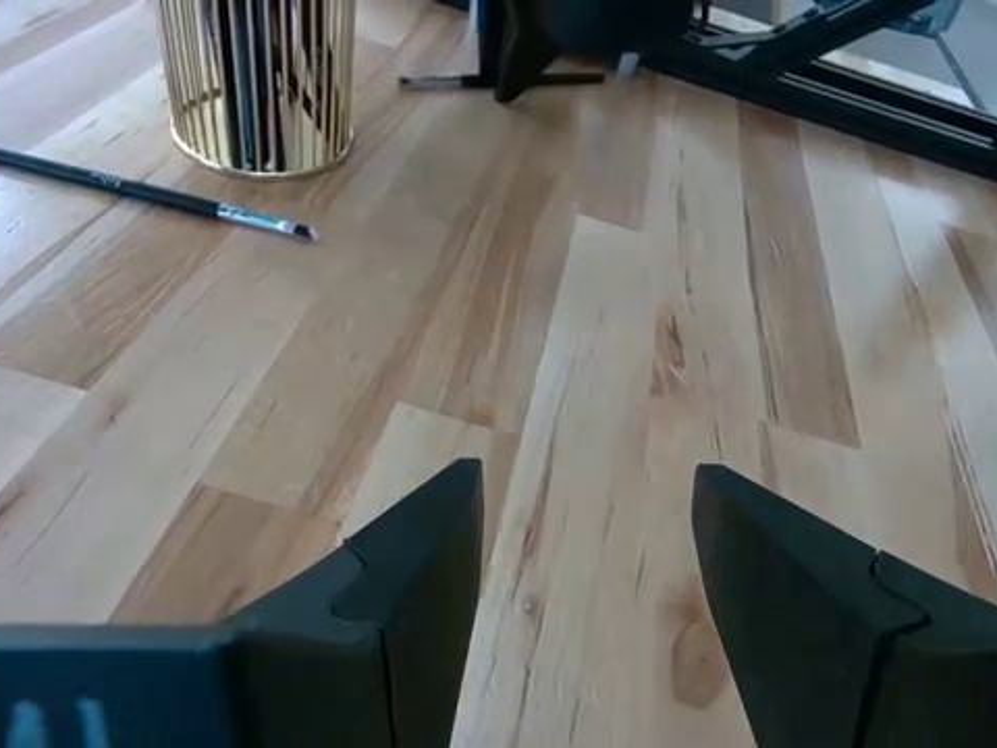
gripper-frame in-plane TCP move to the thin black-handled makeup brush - 18 cm to the left; 4 cm up
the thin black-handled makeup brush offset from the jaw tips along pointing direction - 18 cm
